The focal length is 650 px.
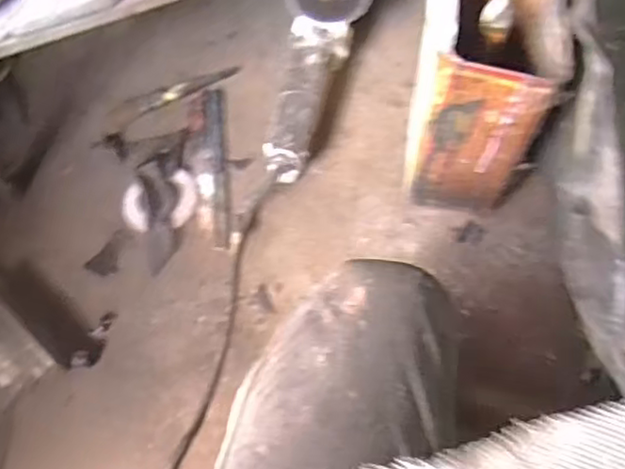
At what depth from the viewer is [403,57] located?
0.906 meters

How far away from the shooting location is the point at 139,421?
68.0 cm

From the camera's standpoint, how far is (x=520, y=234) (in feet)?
2.543

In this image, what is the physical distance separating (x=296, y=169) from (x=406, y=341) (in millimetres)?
380

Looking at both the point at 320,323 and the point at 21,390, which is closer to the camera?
the point at 320,323

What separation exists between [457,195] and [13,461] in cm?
55.7

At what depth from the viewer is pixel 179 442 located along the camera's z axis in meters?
0.671

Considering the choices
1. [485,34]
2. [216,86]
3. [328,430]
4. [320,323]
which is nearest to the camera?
[328,430]

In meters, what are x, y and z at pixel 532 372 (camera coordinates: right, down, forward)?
(0.239, 0.150, 0.735)

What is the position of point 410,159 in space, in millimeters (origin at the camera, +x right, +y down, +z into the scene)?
(114, -87, 764)

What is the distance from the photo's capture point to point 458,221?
0.769 m

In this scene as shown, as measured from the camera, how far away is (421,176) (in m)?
0.735

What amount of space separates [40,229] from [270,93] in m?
0.339

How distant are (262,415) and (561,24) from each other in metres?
0.430

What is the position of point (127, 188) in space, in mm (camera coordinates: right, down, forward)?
(-231, -57, 798)

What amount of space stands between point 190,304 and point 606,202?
43.6 cm

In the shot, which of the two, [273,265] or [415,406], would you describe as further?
[273,265]

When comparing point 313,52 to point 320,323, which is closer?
point 320,323

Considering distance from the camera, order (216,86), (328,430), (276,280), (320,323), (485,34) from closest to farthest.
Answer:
(328,430), (320,323), (485,34), (276,280), (216,86)

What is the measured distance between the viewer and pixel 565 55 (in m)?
0.590

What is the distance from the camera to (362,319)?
1.523 feet

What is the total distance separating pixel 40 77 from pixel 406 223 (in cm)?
54.2

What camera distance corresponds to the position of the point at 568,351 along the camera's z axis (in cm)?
70.9
